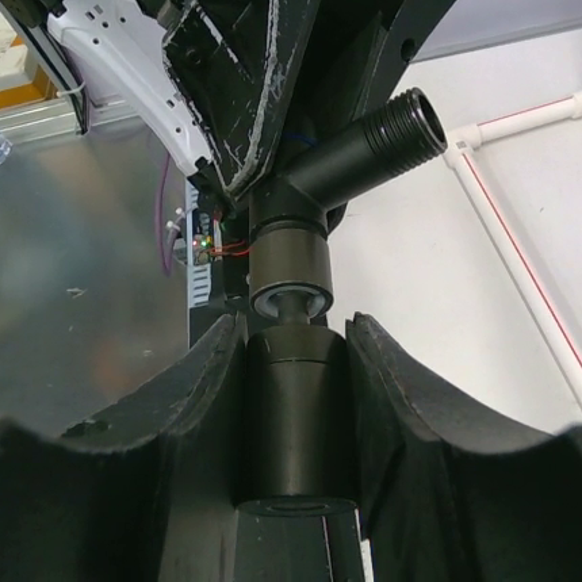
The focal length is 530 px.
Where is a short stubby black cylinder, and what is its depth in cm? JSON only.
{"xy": [301, 454], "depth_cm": 10.3}
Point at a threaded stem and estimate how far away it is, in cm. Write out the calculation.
Location: (404, 131)
Edges: (371, 149), (436, 116)
Apparent span = √((436 - 371)² + (149 - 116)²) = 73 px
Physical span ≈ 2.0 cm
Depth = focal length × physical span / apparent span = 530 × 2.0 / 73 = 14.5 cm
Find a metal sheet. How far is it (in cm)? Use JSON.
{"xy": [66, 314], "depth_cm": 65.7}
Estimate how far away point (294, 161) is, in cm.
15.6
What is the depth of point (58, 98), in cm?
84.5
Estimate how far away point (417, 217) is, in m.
0.648
